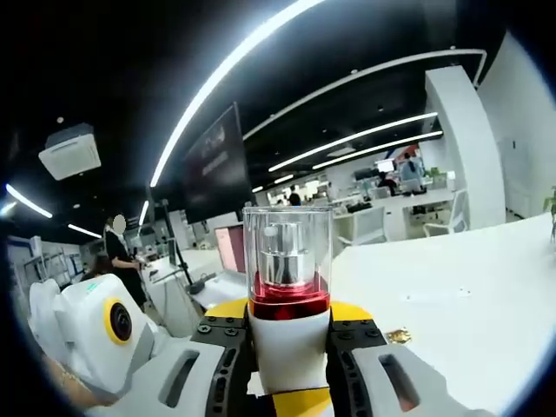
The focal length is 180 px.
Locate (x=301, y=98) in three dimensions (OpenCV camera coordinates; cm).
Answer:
(21.3, -199.2, 262.6)

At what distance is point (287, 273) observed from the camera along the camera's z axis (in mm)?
75

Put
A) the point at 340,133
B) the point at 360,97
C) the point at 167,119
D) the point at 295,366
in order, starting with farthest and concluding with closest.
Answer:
the point at 340,133
the point at 360,97
the point at 167,119
the point at 295,366

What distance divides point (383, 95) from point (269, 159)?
11.824ft

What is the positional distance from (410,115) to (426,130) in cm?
140.9

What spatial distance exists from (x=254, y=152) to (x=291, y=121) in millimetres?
1570

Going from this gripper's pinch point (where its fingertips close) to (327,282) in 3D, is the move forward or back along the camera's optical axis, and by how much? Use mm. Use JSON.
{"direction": "back", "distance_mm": 46}

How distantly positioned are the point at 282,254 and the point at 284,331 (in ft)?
0.12

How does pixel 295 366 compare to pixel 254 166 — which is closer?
pixel 295 366

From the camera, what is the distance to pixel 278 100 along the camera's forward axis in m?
2.65

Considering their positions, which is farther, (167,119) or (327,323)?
(167,119)

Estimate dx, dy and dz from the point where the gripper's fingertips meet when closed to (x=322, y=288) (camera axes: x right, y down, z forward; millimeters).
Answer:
(4, -22, -49)

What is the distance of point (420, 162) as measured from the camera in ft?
15.18

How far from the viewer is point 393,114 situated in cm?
353.9

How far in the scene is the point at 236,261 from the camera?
2.607 ft

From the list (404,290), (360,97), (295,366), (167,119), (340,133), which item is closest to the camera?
(295,366)

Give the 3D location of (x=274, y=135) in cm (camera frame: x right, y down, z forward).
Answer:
(-32.9, -187.1, 395.0)

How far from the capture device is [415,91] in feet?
7.93

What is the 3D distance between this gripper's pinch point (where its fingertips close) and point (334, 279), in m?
0.77

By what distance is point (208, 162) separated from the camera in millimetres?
653

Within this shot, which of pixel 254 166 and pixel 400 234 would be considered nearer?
pixel 400 234

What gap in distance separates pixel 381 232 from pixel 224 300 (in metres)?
1.85

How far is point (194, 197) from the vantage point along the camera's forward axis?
0.80 m

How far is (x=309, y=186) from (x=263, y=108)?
2943 millimetres

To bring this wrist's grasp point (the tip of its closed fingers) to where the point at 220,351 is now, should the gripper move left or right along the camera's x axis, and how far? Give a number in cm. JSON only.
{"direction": "left", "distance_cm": 3.7}

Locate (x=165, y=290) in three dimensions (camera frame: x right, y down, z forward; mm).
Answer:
(-1171, 700, 1344)

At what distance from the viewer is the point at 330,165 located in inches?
215.84
